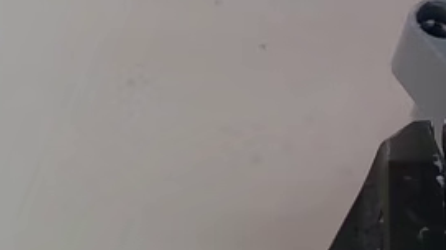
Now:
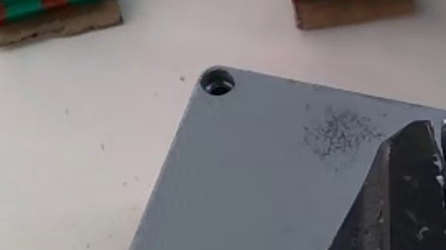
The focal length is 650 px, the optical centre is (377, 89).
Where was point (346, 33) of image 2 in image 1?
out of view
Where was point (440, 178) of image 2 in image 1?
on the gripper
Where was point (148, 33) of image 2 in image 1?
out of view
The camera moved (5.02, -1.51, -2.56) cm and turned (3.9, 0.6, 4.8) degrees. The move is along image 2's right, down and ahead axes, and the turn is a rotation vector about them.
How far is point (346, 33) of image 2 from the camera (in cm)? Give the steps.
Same point in image 1: out of view, so can't triangulate
Estimated depth ≈ 23.1 cm
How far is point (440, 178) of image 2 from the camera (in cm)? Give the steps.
Same point in image 1: it moves with the camera, so can't triangulate
Estimated depth ≈ 7.6 cm
